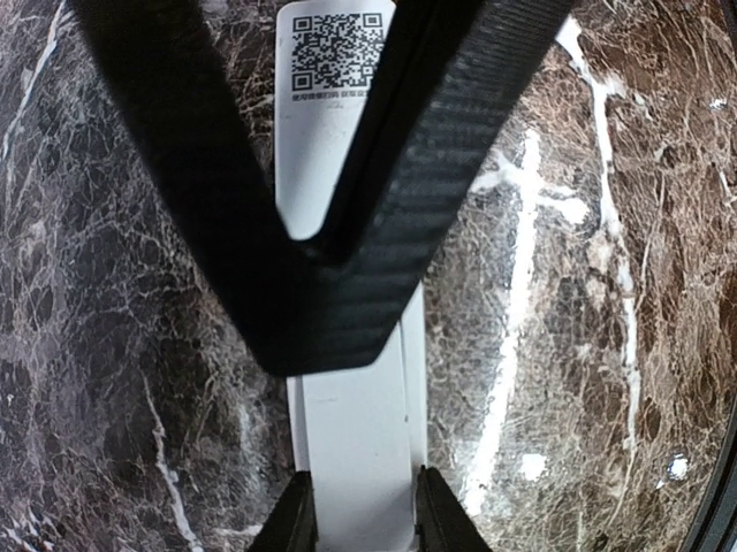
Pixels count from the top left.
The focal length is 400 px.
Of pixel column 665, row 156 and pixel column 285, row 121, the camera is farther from pixel column 665, row 156.
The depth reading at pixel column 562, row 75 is 4.6 inches.
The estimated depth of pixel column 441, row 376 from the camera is 4.6 inches.
